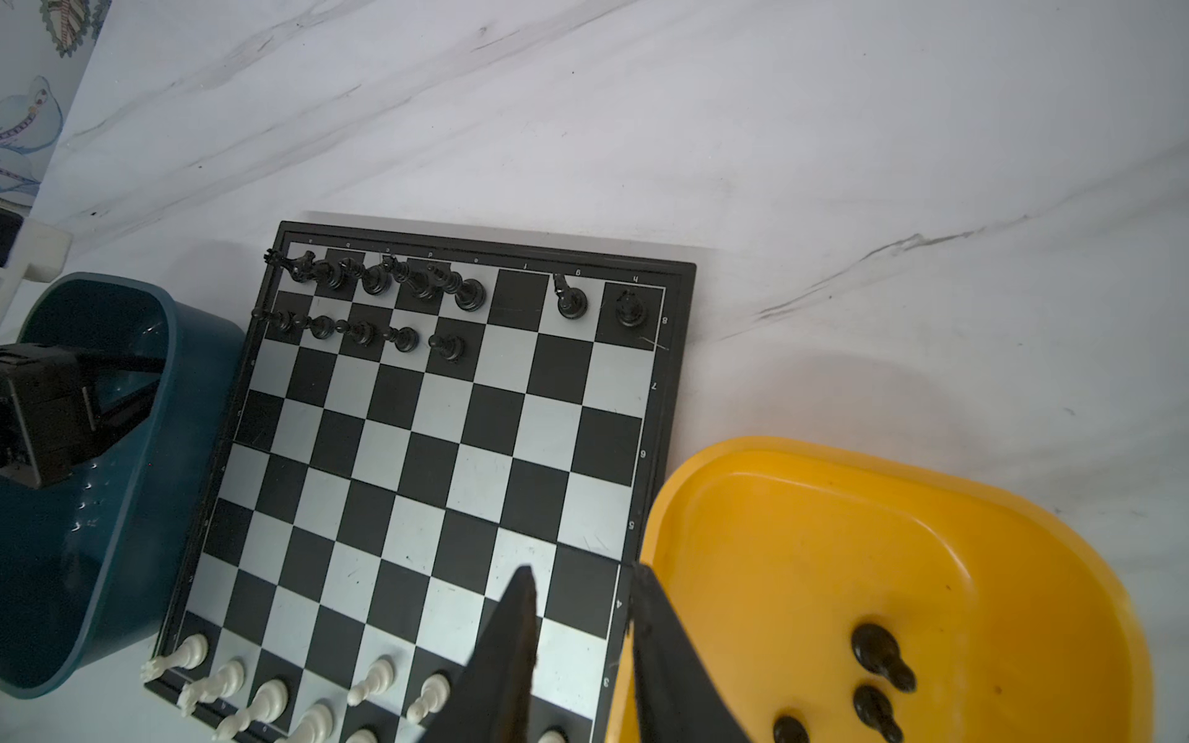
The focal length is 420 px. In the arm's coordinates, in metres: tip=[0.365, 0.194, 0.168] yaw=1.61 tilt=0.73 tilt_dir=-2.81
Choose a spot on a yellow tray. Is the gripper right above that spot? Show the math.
Yellow tray: pixel (799, 540)
Where the gripper would land: (638, 509)
Offset right in the picture ≈ 0.081 m
Offset up in the picture ≈ -0.014 m
Picture right, in the arm's axes = (cos(yaw), sin(yaw)) = (cos(1.61), sin(1.61)) = (-0.039, 0.999)
Picture up, in the arm's axes = (-sin(yaw), cos(yaw)) = (-0.999, -0.039)
Move = offset right · picture right + offset up · picture up = 0.081 · (-0.039, 0.999) + (-0.014) · (-0.999, -0.039) = (0.011, 0.081) m
Goal = tip + move = (0.365, 0.194) + (0.011, 0.081) = (0.376, 0.275) m
Length of the move = √(0.011² + 0.081²) = 0.082 m
Lined up (within 0.02 m)? 0.082 ≥ 0.02, so no
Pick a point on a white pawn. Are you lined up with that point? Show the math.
White pawn: pixel (187, 656)
Where the gripper would land: (638, 509)
Offset right in the picture ≈ -0.292 m
Offset up in the picture ≈ -0.090 m
Picture right, in the arm's axes = (cos(yaw), sin(yaw)) = (cos(1.61), sin(1.61)) = (-0.039, 0.999)
Picture up, in the arm's axes = (-sin(yaw), cos(yaw)) = (-0.999, -0.039)
Move = offset right · picture right + offset up · picture up = -0.292 · (-0.039, 0.999) + (-0.090) · (-0.999, -0.039) = (0.101, -0.288) m
Goal = tip + move = (0.365, 0.194) + (0.101, -0.288) = (0.466, -0.094) m
Length of the move = √(0.101² + (-0.288)²) = 0.305 m
Lined up (within 0.02 m)? 0.305 ≥ 0.02, so no
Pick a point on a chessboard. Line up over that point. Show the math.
Chessboard: pixel (415, 470)
Where the gripper would land: (638, 509)
Offset right in the picture ≈ -0.137 m
Offset up in the picture ≈ 0.018 m
Picture right, in the arm's axes = (cos(yaw), sin(yaw)) = (cos(1.61), sin(1.61)) = (-0.039, 0.999)
Picture up, in the arm's axes = (-sin(yaw), cos(yaw)) = (-0.999, -0.039)
Move = offset right · picture right + offset up · picture up = -0.137 · (-0.039, 0.999) + 0.018 · (-0.999, -0.039) = (-0.013, -0.138) m
Goal = tip + move = (0.365, 0.194) + (-0.013, -0.138) = (0.352, 0.056) m
Length of the move = √((-0.013)² + (-0.138)²) = 0.139 m
Lined up before moving (within 0.02 m)? 0.139 ≥ 0.02, so no
